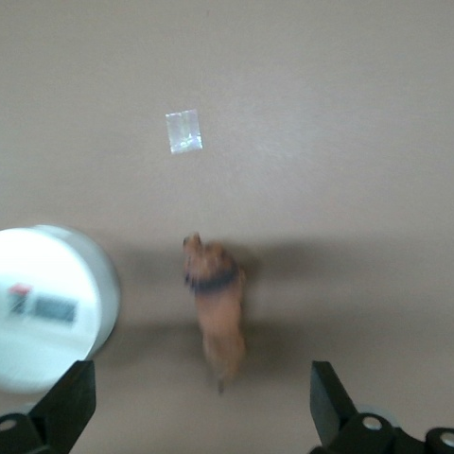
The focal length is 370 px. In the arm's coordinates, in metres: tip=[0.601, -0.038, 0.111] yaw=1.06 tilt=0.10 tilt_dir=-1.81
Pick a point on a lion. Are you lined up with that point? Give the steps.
Lion: at (218, 312)
Going straight down, the gripper lands at: (221, 315)
Offset right in the picture ≈ -0.002 m
Offset up in the picture ≈ 0.001 m
Picture right, in the arm's axes = (cos(yaw), sin(yaw)) = (cos(1.06), sin(1.06)) = (0.489, 0.872)
Picture up, in the arm's axes = (-sin(yaw), cos(yaw)) = (-0.872, 0.489)
Move = offset right * picture right + offset up * picture up = -0.002 * (0.489, 0.872) + 0.001 * (-0.872, 0.489) = (-0.002, -0.001) m
New position = tip + move = (0.601, -0.038) + (-0.002, -0.001) = (0.599, -0.039) m
Distance to move = sqrt((-0.002)^2 + (-0.001)^2) = 0.002 m
Lined up (within 0.02 m)? 0.002 < 0.02, so yes
